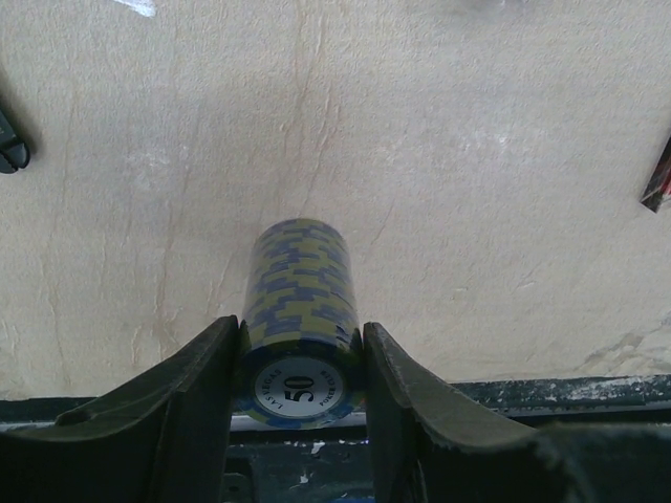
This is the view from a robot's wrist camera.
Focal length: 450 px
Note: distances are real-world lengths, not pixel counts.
range point column 414, row 327 to point column 60, row 231	15.6 cm
closer one (point column 60, row 231, point column 431, row 326)	Point column 60, row 231
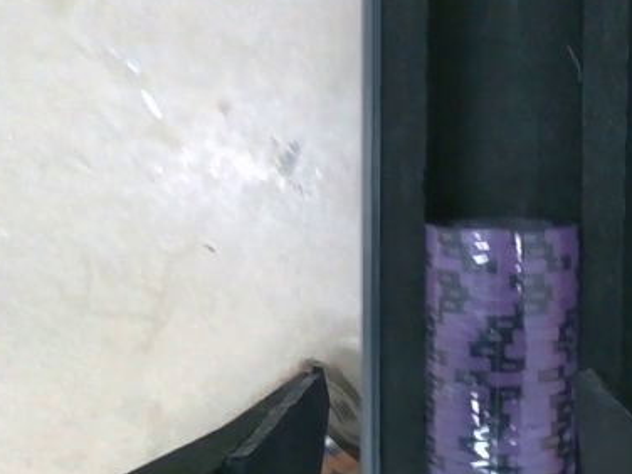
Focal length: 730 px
range point column 572, row 241 to point column 382, row 214	5.0 cm
closer one (point column 392, row 51, point column 74, row 303)	Point column 392, row 51
